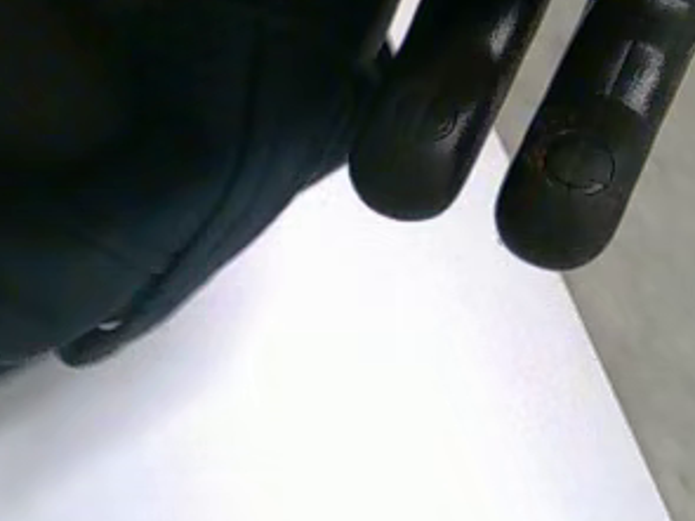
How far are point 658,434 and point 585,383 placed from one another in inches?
3.51

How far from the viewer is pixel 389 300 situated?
400 millimetres

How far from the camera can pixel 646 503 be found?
59.3 cm

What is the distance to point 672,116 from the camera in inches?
22.93

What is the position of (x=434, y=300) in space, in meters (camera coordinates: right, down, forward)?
(0.040, 0.018, 0.440)

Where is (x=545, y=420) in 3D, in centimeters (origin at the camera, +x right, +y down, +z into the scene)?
(10.2, 8.4, 49.7)

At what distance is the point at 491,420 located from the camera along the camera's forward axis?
0.439 metres

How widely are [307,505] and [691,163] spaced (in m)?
0.388

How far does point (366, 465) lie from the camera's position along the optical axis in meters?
0.334

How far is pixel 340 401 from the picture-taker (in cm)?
33.7

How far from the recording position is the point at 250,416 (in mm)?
291

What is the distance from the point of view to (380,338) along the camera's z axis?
0.381 meters

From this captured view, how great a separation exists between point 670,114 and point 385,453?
0.338 meters

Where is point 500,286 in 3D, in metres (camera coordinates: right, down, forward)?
(0.083, 0.014, 0.520)

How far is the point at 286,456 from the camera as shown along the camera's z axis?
297mm
